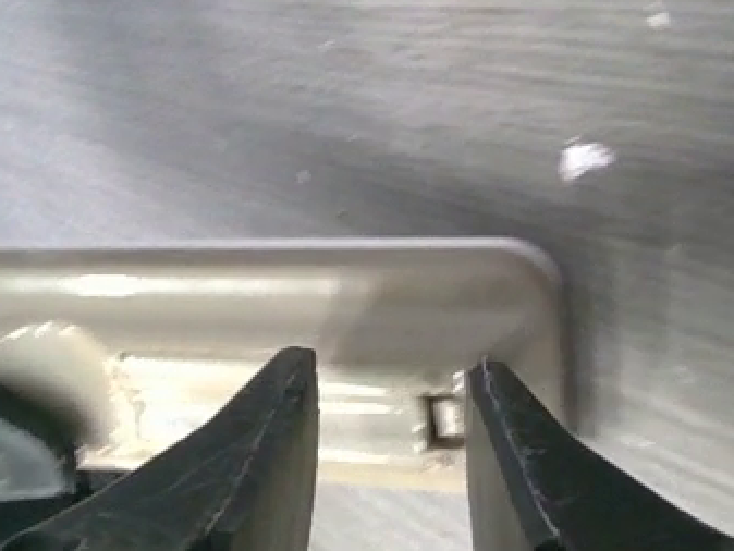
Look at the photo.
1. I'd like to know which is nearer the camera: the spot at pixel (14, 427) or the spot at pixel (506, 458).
spot at pixel (506, 458)
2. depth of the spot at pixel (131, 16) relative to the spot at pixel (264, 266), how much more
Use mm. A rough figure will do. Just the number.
84
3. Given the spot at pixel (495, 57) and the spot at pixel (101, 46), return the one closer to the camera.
spot at pixel (495, 57)
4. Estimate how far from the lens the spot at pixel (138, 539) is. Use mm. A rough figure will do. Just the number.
77
